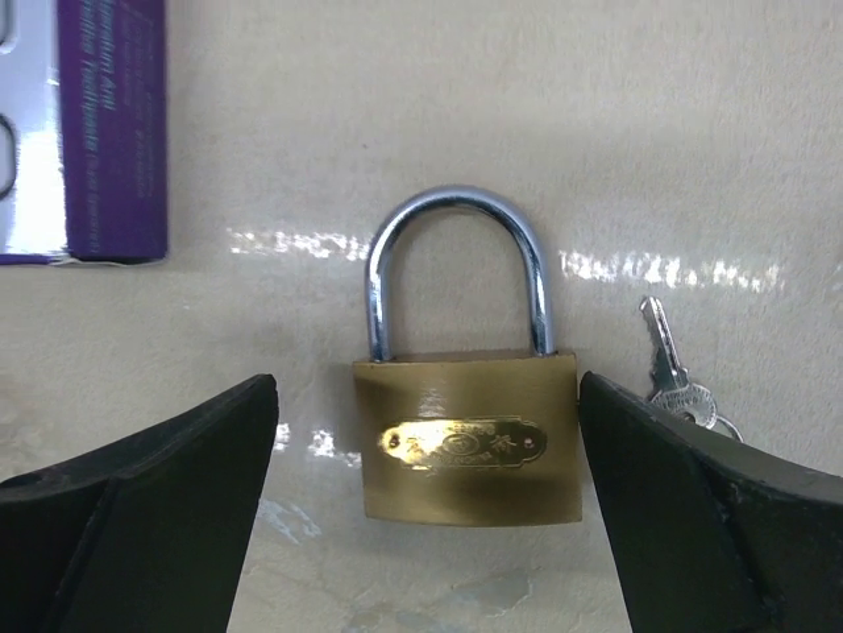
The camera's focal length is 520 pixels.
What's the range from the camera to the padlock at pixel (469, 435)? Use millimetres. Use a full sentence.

Looking through the camera, the padlock at pixel (469, 435) is about 150 millimetres away.

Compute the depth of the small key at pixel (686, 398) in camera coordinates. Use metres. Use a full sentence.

Looking through the camera, the small key at pixel (686, 398) is about 0.156 metres away.

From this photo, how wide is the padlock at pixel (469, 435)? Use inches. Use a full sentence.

A grasp on the padlock at pixel (469, 435) requires a jaw opening of about 2.4 inches.

